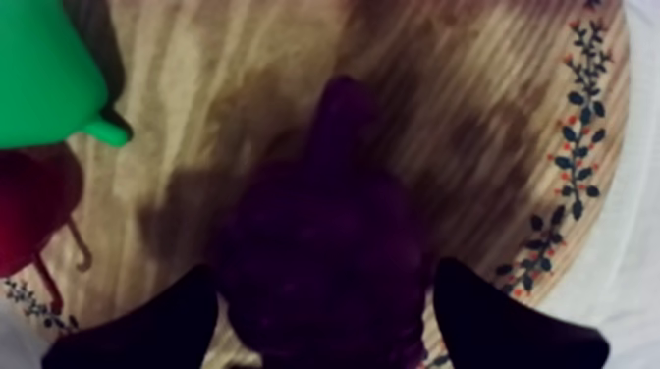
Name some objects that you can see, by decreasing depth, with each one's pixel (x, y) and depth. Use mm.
red cherry toy: [31, 196], 97 mm
green plastic pear: [52, 89], 83 mm

